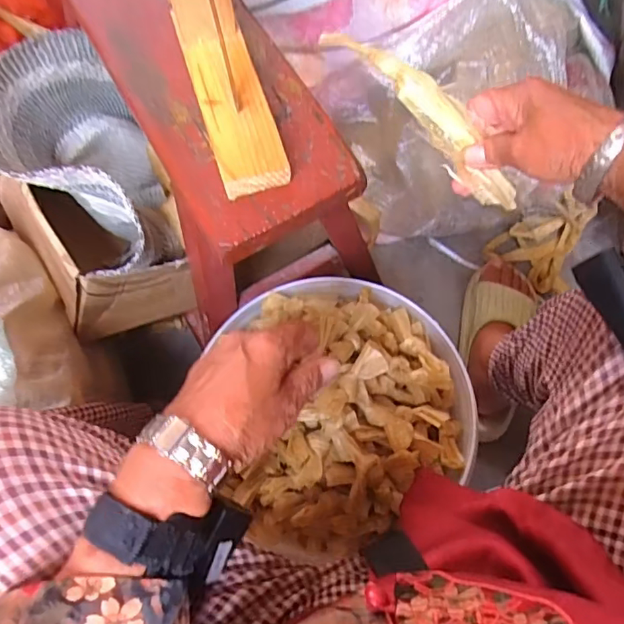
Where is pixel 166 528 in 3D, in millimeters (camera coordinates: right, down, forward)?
(-70, 104, 255)

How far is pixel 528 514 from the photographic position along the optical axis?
345mm

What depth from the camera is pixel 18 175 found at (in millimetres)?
410

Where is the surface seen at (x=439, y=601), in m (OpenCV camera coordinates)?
(0.060, 0.137, 0.251)

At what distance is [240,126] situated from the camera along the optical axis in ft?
1.160

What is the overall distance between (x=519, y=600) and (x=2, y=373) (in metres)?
0.342

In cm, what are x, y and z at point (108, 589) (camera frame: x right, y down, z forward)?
(-9.3, 12.7, 24.2)

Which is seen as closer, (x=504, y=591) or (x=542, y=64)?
(x=504, y=591)

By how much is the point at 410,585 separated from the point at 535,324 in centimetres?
31.7

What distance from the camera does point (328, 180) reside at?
1.185 ft

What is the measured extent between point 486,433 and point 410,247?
0.958ft

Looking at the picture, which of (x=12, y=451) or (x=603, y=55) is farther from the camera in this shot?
(x=603, y=55)

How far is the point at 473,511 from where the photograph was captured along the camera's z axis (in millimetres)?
376

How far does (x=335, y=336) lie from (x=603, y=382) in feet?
0.708

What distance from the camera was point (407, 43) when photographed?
62.9 cm

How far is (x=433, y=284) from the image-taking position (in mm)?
783

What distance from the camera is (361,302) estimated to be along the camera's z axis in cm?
50.7

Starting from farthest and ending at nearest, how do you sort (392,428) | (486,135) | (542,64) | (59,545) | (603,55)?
(603,55), (542,64), (392,428), (486,135), (59,545)

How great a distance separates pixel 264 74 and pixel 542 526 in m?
0.365

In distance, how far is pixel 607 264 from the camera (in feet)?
1.035

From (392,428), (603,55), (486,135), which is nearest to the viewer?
(486,135)

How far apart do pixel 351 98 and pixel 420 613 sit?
60.0 cm

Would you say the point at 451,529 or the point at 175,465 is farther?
the point at 451,529
